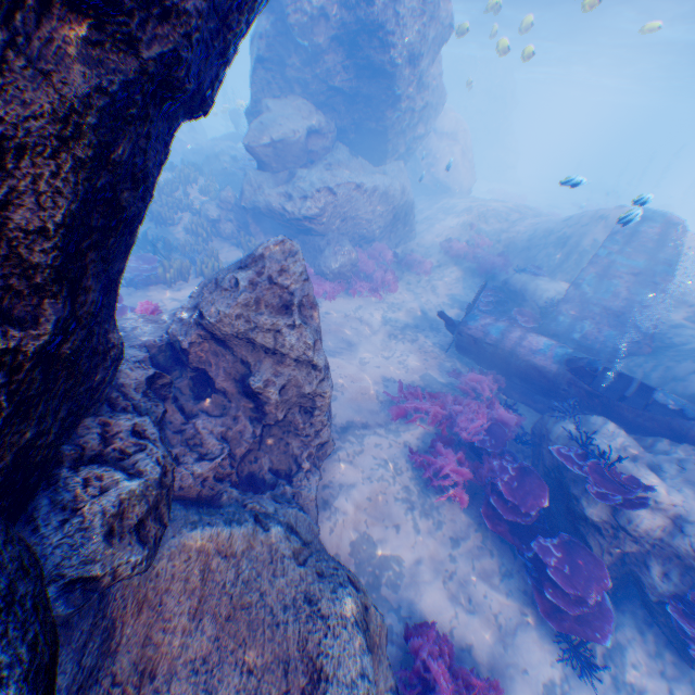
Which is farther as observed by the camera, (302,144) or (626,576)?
(302,144)

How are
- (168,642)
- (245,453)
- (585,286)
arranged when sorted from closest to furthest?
1. (168,642)
2. (245,453)
3. (585,286)

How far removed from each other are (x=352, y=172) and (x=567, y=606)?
45.4 ft

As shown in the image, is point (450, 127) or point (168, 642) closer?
point (168, 642)

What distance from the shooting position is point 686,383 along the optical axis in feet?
26.4

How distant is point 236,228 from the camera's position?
47.9 feet

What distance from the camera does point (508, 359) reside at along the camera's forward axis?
9.54 m

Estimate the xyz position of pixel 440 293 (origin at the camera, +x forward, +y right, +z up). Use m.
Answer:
(14.73, 3.93, 2.28)

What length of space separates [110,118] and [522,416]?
9.53m

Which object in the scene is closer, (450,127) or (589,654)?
(589,654)

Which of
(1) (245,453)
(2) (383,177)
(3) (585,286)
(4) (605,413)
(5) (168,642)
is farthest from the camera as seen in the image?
(2) (383,177)

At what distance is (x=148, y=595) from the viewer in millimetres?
3207

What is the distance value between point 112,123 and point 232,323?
3.06 m

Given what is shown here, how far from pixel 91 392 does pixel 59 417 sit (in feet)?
1.63

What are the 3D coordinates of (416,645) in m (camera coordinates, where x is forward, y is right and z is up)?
(5.10, 1.01, -4.37)

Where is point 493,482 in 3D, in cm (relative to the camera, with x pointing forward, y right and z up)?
(709, 298, -276)

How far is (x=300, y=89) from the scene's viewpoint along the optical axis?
43.7 feet

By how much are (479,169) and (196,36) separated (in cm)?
4986

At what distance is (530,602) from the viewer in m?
6.26

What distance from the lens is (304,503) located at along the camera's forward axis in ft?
19.0

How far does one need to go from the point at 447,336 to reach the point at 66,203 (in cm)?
1142

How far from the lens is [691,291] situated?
11.1 meters

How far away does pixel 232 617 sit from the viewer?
11.5ft
